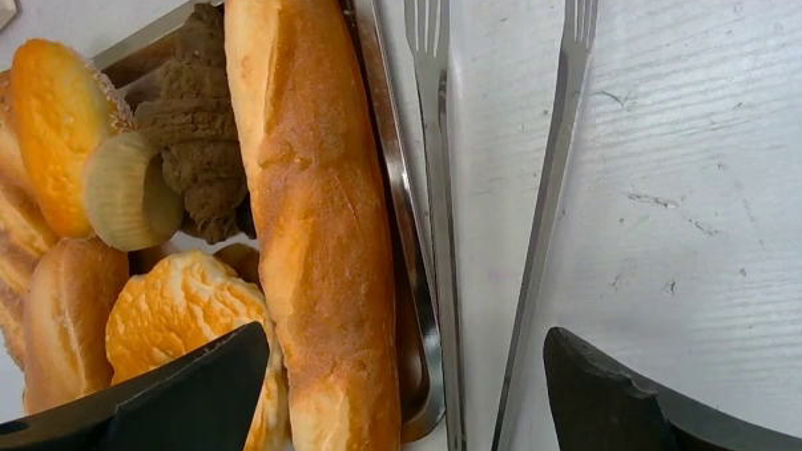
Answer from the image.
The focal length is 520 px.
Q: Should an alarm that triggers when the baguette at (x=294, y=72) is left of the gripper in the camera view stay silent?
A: no
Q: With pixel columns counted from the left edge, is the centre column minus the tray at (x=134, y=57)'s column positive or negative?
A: positive
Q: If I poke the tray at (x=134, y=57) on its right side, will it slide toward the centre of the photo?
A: no
